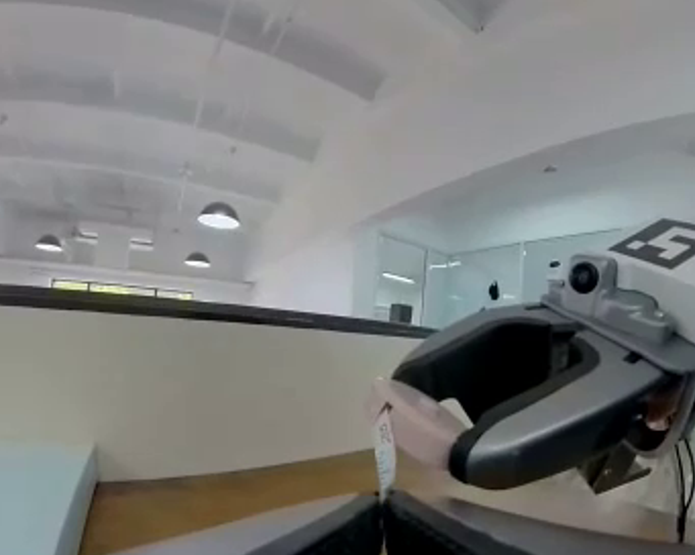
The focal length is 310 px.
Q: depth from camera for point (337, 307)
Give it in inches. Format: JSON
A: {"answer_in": 157.6}
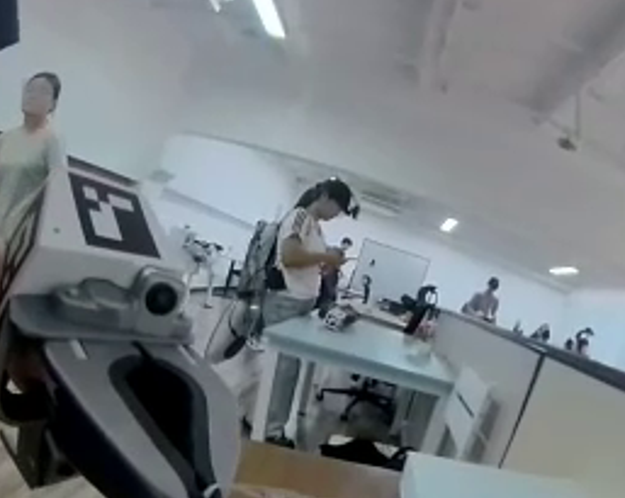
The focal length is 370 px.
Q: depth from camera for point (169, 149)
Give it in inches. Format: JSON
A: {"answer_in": 200.7}
